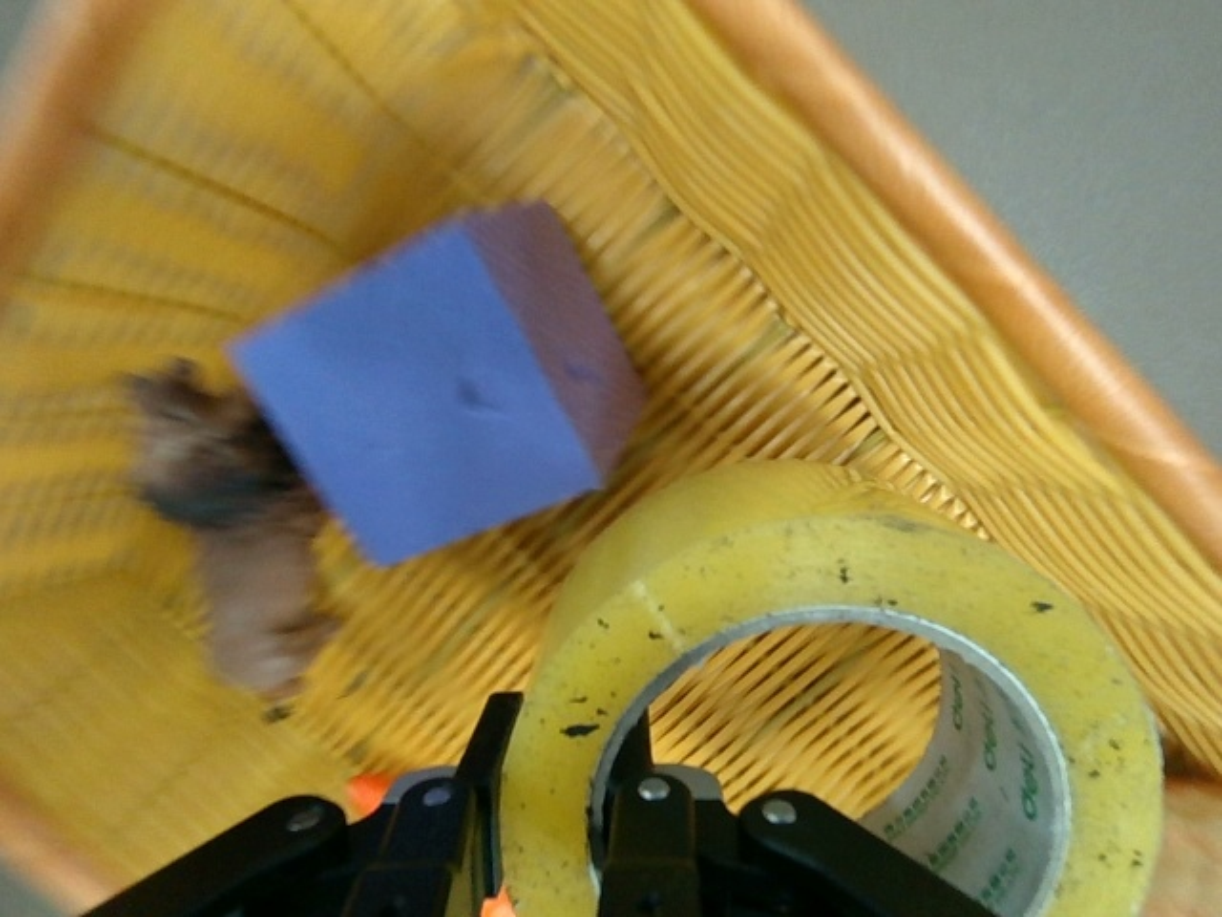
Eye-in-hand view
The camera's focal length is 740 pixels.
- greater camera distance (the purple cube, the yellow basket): the yellow basket
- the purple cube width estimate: 8 centimetres
